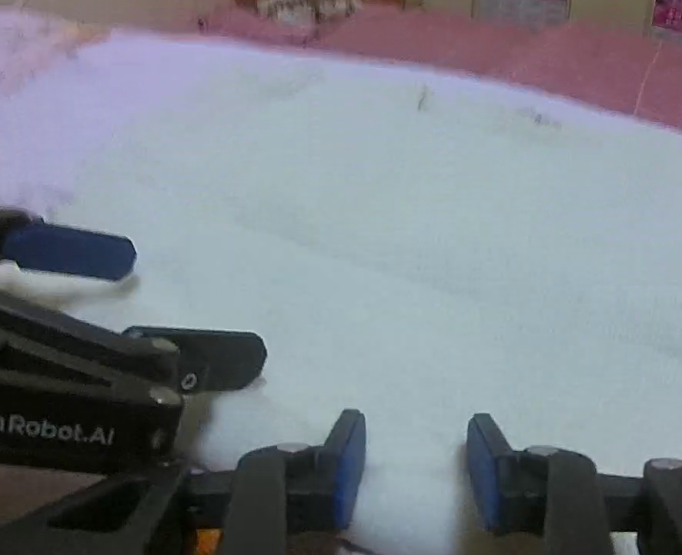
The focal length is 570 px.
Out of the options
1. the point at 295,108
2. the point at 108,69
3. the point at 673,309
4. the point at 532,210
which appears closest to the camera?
the point at 673,309

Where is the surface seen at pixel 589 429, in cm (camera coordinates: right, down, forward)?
(6.9, 4.3, 14.6)

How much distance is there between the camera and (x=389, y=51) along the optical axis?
150.1 centimetres

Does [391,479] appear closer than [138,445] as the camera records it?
No

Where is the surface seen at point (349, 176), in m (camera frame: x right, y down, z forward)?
(0.004, -0.054, 0.304)

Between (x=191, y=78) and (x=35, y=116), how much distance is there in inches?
5.46

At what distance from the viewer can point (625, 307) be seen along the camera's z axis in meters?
0.21

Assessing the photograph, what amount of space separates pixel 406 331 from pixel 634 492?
107 mm

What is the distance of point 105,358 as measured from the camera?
116 mm

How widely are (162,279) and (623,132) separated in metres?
0.30

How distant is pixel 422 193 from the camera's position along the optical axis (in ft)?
0.94

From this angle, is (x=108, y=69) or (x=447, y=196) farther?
(x=108, y=69)

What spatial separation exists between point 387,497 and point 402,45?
5.232ft

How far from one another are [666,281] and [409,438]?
0.15 meters

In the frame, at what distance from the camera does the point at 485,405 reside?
15.7 centimetres

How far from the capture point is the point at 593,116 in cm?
35.7

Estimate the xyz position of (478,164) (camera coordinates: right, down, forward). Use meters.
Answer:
(0.075, -0.063, 0.308)

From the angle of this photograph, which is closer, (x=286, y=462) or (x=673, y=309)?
(x=286, y=462)

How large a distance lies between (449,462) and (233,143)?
0.25m

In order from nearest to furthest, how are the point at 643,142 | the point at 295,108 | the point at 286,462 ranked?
1. the point at 286,462
2. the point at 643,142
3. the point at 295,108

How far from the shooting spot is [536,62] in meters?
1.26

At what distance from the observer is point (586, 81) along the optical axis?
3.830ft

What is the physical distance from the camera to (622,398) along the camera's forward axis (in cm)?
15.5
